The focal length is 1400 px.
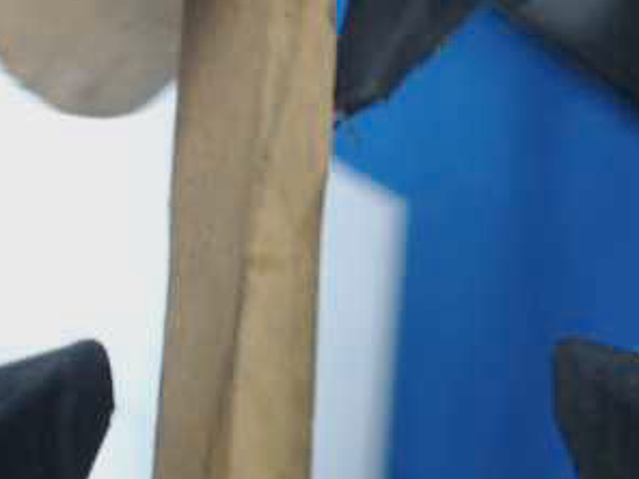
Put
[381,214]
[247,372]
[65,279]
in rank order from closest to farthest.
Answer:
1. [247,372]
2. [65,279]
3. [381,214]

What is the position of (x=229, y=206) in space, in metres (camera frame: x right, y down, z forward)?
(-0.008, -0.003, 0.130)

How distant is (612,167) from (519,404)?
139 mm

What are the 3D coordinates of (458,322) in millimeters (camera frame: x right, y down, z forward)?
(51, 31, 516)

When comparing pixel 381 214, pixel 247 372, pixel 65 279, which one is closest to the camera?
pixel 247 372

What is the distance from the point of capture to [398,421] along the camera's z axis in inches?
18.74

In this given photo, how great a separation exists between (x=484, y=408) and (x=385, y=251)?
0.222 feet

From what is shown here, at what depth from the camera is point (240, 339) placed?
12.0 centimetres

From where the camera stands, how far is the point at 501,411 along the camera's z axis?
0.51m

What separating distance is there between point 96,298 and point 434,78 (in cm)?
19.8

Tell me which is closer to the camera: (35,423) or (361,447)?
(35,423)

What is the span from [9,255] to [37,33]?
0.786 ft

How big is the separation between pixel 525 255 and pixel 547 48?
0.331ft

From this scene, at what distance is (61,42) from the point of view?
179 mm

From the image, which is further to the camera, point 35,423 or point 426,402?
point 426,402

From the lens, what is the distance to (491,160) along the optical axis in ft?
1.84

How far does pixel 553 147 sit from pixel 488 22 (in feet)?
0.20

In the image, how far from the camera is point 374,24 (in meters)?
0.14

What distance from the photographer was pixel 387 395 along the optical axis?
0.48 metres

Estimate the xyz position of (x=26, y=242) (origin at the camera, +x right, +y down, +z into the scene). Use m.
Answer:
(-0.086, 0.001, 0.417)

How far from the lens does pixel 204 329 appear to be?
0.13 metres

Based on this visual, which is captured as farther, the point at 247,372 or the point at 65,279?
the point at 65,279

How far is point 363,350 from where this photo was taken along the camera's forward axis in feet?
1.58
